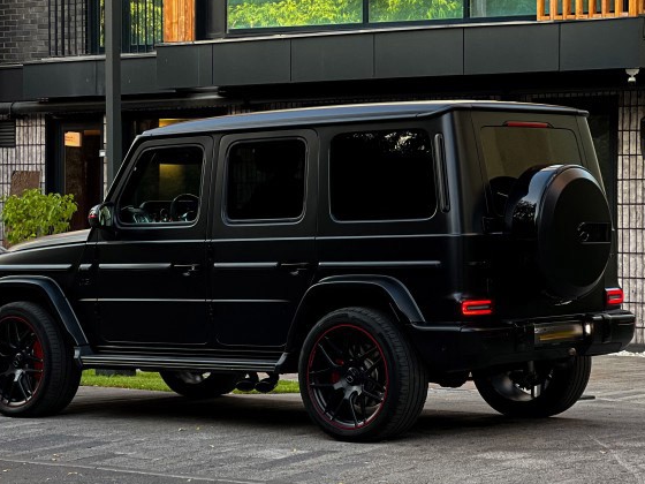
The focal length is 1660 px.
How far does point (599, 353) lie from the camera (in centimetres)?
1055

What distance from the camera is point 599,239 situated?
1012 cm

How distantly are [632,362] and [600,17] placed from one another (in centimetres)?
343

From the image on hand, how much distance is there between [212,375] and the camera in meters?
12.8

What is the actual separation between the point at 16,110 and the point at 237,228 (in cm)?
1237

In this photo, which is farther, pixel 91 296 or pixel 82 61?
pixel 82 61

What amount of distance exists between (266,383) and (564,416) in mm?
2067

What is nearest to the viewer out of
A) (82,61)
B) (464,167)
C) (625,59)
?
(464,167)

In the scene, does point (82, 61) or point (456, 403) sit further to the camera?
point (82, 61)

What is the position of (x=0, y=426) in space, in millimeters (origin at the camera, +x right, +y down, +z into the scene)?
(-2165, 1243, 11157)

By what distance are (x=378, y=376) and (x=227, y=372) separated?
4.33 feet

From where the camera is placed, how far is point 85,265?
11.5m

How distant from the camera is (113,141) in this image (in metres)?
14.9

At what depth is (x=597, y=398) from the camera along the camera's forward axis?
515 inches

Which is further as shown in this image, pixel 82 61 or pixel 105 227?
pixel 82 61

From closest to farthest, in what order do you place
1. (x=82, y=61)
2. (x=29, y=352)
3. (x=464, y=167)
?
(x=464, y=167) < (x=29, y=352) < (x=82, y=61)

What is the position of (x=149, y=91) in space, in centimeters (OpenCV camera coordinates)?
(-214, -185, 2043)

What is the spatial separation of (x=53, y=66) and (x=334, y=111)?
11.6 metres

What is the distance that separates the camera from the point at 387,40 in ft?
58.6

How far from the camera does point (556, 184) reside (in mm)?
9823

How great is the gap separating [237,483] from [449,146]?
240 cm

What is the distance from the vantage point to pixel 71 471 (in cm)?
919

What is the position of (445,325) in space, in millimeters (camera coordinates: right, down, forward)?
(713, 485, 9693)
